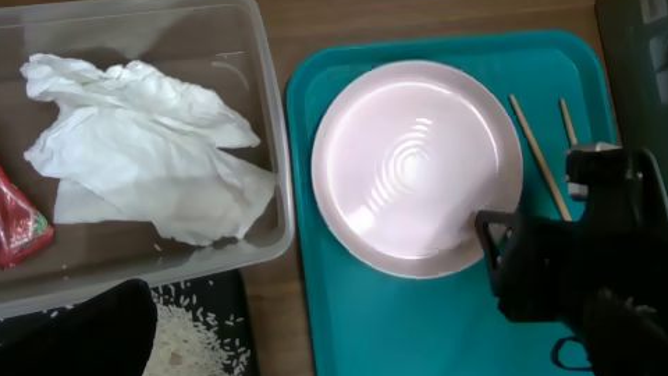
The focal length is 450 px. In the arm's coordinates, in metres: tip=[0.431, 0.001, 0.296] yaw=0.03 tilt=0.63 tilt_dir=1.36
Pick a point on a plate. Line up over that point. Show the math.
Plate: pixel (416, 148)
Spot straight below the gripper: (313, 236)
Offset right in the image: about 0.090 m
Offset up in the image: about 0.077 m
Image right, in the arm's axes = (cos(yaw), sin(yaw)) = (cos(0.03), sin(0.03)) = (1.000, 0.030)
Image up, in the arm's axes = (-sin(yaw), cos(yaw)) = (-0.030, 1.000)
Move = offset right * image right + offset up * image up = 0.090 * (1.000, 0.030) + 0.077 * (-0.030, 1.000) = (0.088, 0.080) m
Target = tip + move = (0.431, 0.001) + (0.088, 0.080) = (0.519, 0.081) m
Distance to move = sqrt(0.088^2 + 0.080^2) = 0.119 m
Already lined up (within 0.02 m)? 0.119 >= 0.02, so no
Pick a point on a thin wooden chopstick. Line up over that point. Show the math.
Thin wooden chopstick: pixel (525, 124)
Spot straight below the gripper: (313, 236)
Offset right in the image: about 0.198 m
Offset up in the image: about 0.104 m
Image right, in the arm's axes = (cos(yaw), sin(yaw)) = (cos(0.03), sin(0.03)) = (1.000, 0.030)
Image up, in the arm's axes = (-sin(yaw), cos(yaw)) = (-0.030, 1.000)
Move = offset right * image right + offset up * image up = 0.198 * (1.000, 0.030) + 0.104 * (-0.030, 1.000) = (0.195, 0.110) m
Target = tip + move = (0.431, 0.001) + (0.195, 0.110) = (0.626, 0.111) m
Distance to move = sqrt(0.195^2 + 0.110^2) = 0.224 m
Already lined up (within 0.02 m)? 0.224 >= 0.02, so no
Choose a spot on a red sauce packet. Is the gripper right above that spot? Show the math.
Red sauce packet: pixel (17, 229)
Spot straight below the gripper: (313, 236)
Offset right in the image: about -0.219 m
Offset up in the image: about 0.007 m
Image right, in the arm's axes = (cos(yaw), sin(yaw)) = (cos(0.03), sin(0.03)) = (1.000, 0.030)
Image up, in the arm's axes = (-sin(yaw), cos(yaw)) = (-0.030, 1.000)
Move = offset right * image right + offset up * image up = -0.219 * (1.000, 0.030) + 0.007 * (-0.030, 1.000) = (-0.219, 0.000) m
Target = tip + move = (0.431, 0.001) + (-0.219, 0.000) = (0.212, 0.001) m
Distance to move = sqrt((-0.219)^2 + 0.000^2) = 0.219 m
Lined up (within 0.02 m)? 0.219 >= 0.02, so no
